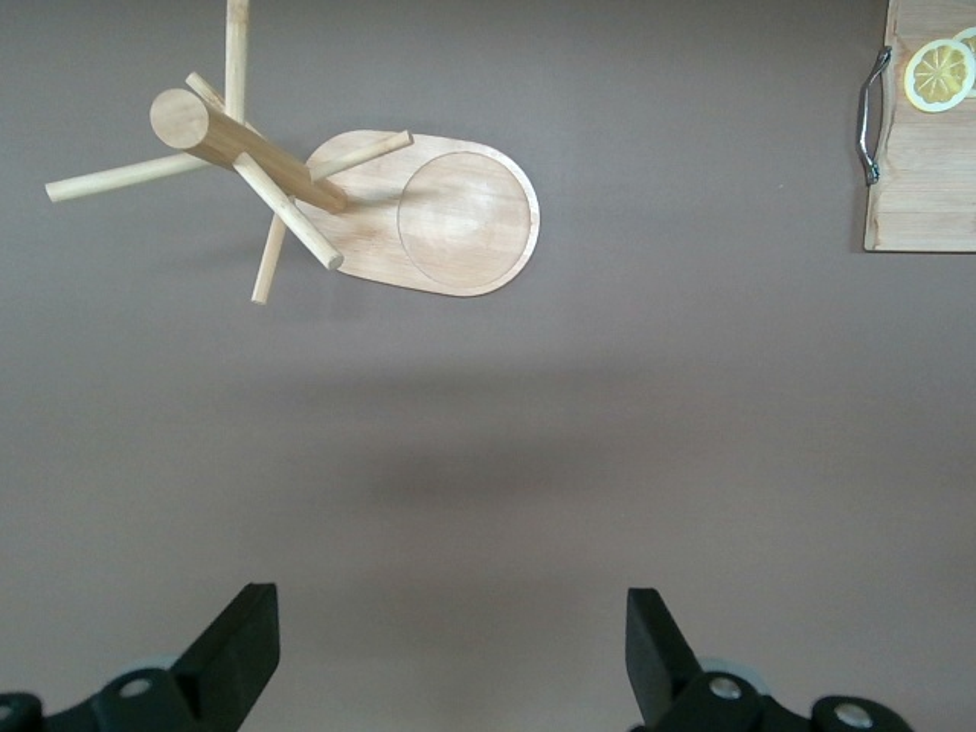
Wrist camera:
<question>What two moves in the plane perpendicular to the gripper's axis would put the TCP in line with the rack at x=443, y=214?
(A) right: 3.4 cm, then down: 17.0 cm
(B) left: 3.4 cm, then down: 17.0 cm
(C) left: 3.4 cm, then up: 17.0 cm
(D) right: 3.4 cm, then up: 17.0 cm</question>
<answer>C</answer>
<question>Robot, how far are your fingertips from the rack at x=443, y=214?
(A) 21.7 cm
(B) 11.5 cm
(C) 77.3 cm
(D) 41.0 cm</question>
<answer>D</answer>
